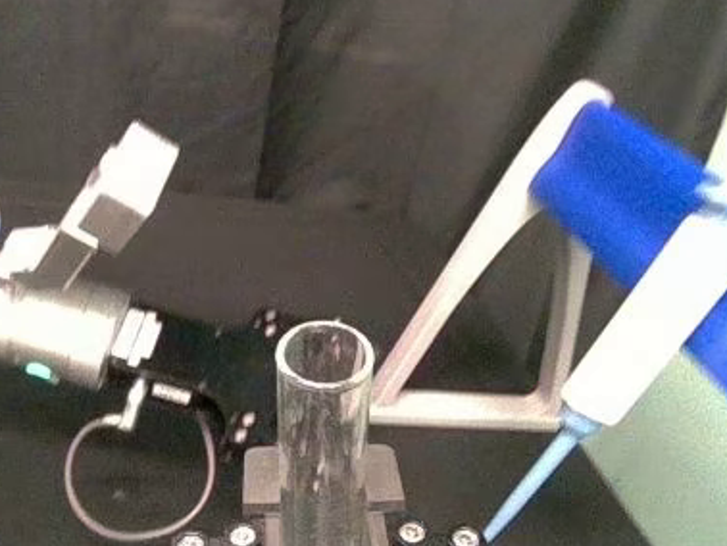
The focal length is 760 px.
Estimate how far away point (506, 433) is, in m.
0.593
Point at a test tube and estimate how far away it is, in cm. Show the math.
Position in the image: (325, 360)
Endpoints: (281, 472), (362, 472)
Size in the image = 362 - 281 = 81 px
Real size ≈ 1.7 cm
Depth = focal length * real size / size in the image = 760 * 1.7 / 81 = 16.0 cm
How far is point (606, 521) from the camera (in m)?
0.529
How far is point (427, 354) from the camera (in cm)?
66.6
